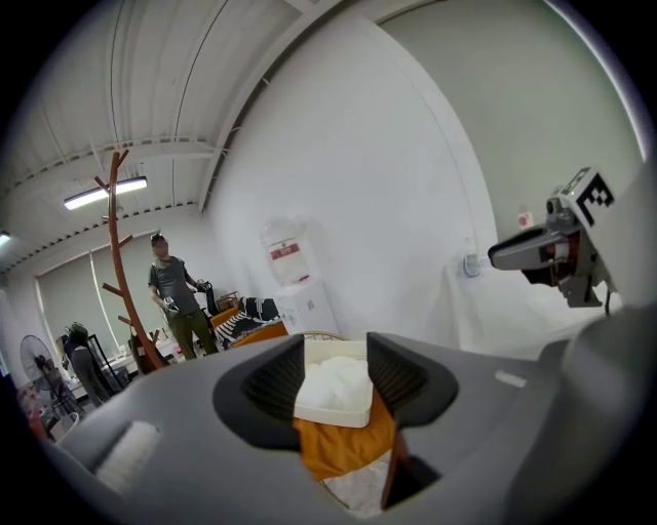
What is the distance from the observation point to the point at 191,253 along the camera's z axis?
8.052 feet

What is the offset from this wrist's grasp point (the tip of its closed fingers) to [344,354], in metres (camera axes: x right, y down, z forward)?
(0.038, 0.264, 0.360)

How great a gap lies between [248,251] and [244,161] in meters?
1.045

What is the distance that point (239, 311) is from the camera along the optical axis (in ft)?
7.749

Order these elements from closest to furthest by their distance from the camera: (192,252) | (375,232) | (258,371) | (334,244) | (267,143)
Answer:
(258,371)
(375,232)
(334,244)
(267,143)
(192,252)

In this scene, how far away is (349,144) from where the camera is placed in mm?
708

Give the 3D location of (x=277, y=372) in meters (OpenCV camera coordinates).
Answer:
(-0.026, 0.055, 0.063)

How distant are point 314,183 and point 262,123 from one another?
93.5 cm

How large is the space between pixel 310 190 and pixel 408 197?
0.607 metres

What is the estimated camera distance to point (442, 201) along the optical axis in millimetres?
543

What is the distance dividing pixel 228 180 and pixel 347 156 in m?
1.834

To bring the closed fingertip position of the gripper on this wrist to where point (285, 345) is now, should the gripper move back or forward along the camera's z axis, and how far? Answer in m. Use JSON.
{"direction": "back", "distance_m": 0.035}

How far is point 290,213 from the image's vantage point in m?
1.128

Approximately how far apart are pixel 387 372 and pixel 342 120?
1041 millimetres

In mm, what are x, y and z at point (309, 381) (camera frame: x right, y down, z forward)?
(-62, 359, 381)

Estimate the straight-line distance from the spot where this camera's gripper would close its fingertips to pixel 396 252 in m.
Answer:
0.707

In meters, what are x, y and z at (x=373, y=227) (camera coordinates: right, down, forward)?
(0.220, -0.172, 0.773)

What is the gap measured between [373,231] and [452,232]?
1.231 feet

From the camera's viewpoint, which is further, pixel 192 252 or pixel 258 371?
pixel 192 252

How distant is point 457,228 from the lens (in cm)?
53.6

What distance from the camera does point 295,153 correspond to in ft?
3.094

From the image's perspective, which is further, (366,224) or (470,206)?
(366,224)

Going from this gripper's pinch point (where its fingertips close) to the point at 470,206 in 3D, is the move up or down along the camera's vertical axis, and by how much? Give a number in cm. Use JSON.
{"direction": "up", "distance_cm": 27.2}

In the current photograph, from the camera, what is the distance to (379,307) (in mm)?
872

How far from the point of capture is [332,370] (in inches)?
16.23

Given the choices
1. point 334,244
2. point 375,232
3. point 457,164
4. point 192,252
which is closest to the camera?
point 457,164
